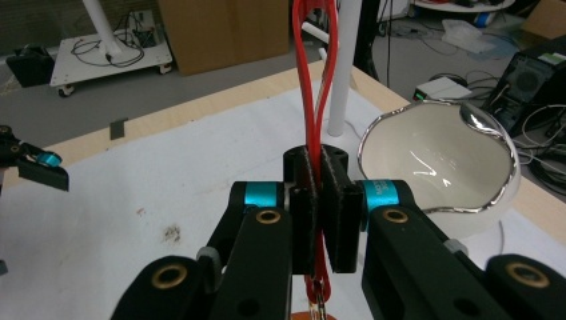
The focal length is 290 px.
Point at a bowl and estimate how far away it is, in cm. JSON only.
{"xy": [441, 180], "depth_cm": 29.9}
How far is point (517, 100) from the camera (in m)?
1.22
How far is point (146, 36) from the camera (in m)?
1.87
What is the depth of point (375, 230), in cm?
6.8
